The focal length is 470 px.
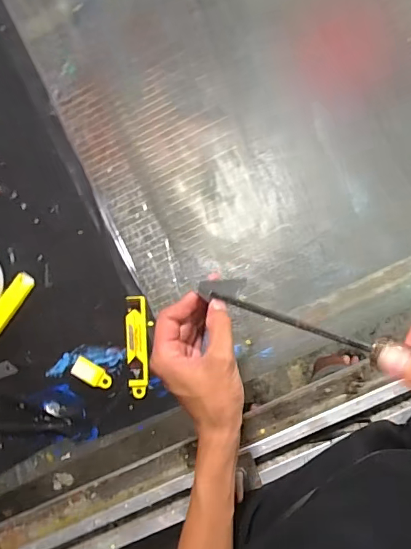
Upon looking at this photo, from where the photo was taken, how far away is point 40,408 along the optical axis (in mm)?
592

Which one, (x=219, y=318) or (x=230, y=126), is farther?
(x=230, y=126)

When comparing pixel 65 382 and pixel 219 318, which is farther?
pixel 65 382

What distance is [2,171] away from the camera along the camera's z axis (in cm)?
67.5

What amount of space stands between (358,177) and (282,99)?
0.137 m

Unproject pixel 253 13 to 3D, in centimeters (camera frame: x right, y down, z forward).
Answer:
(6.0, -31.6, 67.0)

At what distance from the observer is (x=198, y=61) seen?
2.212ft

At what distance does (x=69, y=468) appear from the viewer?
1318 millimetres

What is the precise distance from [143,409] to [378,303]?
0.325 m

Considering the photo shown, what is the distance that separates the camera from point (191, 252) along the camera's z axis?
61.8 centimetres

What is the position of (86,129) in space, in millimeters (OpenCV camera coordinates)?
(-159, -185, 675)

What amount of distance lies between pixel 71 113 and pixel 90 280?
0.224 m

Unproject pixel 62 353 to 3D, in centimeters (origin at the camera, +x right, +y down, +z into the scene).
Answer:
(-18.7, 10.5, 60.3)

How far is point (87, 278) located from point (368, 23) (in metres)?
0.466

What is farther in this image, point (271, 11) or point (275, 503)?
point (271, 11)

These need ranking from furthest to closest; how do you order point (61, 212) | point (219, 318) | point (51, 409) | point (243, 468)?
point (61, 212), point (51, 409), point (243, 468), point (219, 318)

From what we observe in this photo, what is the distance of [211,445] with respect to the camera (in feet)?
1.282

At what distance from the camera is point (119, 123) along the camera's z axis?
0.667 metres

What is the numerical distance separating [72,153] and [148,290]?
0.212m

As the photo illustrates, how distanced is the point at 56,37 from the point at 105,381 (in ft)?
1.513

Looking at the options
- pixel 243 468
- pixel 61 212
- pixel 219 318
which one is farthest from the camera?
pixel 61 212

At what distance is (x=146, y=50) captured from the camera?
0.686m

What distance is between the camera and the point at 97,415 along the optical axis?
591 mm
